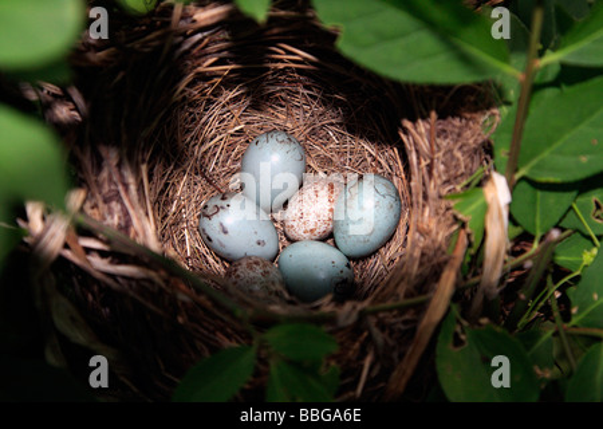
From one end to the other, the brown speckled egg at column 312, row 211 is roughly 0.9 inches.
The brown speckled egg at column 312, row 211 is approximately 0.6 inches in width.
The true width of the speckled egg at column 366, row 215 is 0.7 inches.
